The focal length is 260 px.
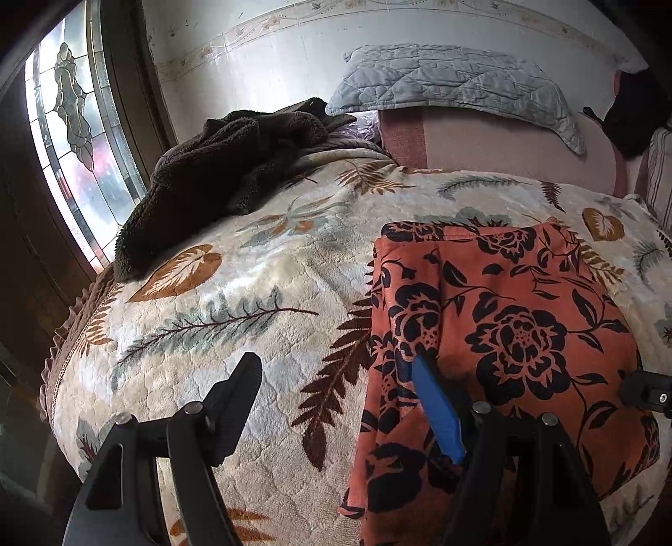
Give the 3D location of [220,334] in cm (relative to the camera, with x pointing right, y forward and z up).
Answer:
(-10.7, 22.2, -4.3)

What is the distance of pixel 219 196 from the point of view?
410mm

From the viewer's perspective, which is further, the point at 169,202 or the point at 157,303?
the point at 169,202

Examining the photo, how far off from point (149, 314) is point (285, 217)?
24.0 centimetres

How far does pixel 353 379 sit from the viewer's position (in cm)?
17.5

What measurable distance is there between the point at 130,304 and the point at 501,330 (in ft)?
1.365

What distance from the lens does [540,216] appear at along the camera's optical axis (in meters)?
0.301

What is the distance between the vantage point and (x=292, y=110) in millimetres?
582

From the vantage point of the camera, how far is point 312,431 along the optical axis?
150mm

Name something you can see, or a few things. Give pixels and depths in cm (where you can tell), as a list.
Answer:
- stained-glass window (71, 125)
- leaf-print bed blanket (251, 273): 28.1 cm
- pink cushion (504, 142): 42.8 cm
- grey quilted pillow (454, 80)
- dark brown fleece throw (219, 177): 39.7 cm

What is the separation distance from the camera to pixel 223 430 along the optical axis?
0.234 ft

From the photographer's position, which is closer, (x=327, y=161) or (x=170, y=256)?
(x=170, y=256)

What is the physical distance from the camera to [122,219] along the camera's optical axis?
657 mm

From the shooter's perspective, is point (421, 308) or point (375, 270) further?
point (375, 270)

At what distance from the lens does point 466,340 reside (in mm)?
129

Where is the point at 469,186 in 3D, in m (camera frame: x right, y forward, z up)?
(0.244, 0.395, 0.186)

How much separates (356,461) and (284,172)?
19.78 inches

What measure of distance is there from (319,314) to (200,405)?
0.496 feet
